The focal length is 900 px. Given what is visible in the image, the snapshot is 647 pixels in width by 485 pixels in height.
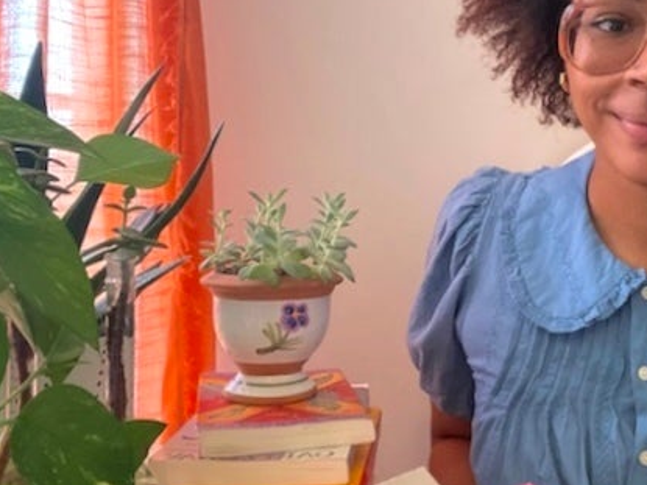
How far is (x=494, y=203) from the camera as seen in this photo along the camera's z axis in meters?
0.89

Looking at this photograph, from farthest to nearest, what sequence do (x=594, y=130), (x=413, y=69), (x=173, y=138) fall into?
(x=413, y=69) → (x=173, y=138) → (x=594, y=130)

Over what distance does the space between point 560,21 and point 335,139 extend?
43cm

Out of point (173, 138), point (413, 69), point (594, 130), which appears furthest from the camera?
point (413, 69)

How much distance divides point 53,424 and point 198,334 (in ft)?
2.27

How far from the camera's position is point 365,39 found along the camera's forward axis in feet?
4.02

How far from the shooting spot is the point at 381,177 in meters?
1.24

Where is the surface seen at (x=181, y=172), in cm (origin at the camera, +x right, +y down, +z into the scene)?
(-16, -8, 105)

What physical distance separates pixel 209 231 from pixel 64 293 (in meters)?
0.71

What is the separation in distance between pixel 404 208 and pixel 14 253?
36.1 inches

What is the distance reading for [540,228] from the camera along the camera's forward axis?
85 cm

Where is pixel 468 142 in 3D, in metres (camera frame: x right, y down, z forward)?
(0.20, -0.14, 1.24)

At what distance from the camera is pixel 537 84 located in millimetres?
957

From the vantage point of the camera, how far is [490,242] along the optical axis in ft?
2.83

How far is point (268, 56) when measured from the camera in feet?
4.00

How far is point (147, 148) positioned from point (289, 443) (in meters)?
0.35

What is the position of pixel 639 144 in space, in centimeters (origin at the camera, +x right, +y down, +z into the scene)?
(27, -8, 73)

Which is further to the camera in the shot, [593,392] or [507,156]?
[507,156]

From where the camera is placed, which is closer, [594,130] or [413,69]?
[594,130]

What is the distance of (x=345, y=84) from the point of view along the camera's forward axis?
1.23 meters

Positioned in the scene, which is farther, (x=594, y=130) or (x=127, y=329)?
(x=594, y=130)

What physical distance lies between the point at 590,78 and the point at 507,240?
178 millimetres

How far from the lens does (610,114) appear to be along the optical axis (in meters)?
0.76
